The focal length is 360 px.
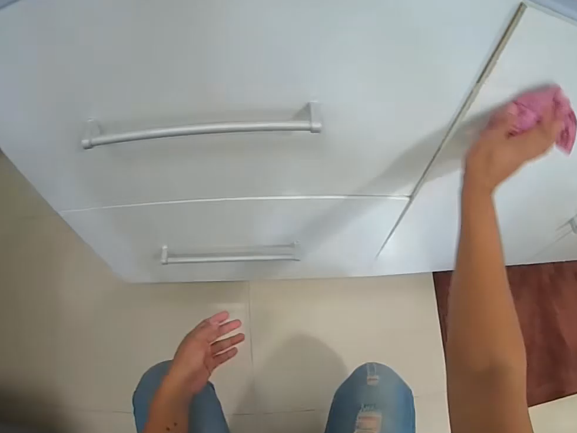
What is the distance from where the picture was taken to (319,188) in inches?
21.26

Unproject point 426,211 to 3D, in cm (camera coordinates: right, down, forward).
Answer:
(23.3, -1.1, 58.6)

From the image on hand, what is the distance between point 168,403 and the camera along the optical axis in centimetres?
41.2

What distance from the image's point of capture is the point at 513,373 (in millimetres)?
268

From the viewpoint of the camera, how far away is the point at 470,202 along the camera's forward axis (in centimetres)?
37.0

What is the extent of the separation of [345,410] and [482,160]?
1.548 ft

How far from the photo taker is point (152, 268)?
0.671m

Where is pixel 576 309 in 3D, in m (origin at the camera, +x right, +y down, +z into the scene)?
(0.931, 0.282, 0.876)

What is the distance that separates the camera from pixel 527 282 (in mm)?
937

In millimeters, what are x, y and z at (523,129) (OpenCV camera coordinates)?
(261, -108, 340)

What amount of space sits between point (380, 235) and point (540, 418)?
0.763 meters

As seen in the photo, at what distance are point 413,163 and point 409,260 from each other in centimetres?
31.8

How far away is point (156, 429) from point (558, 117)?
628 millimetres

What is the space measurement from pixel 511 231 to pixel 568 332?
17.55 inches

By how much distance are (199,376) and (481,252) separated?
0.407 metres

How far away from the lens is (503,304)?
1.028 feet

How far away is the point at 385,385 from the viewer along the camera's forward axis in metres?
0.579

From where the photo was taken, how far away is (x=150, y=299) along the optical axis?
83.4cm
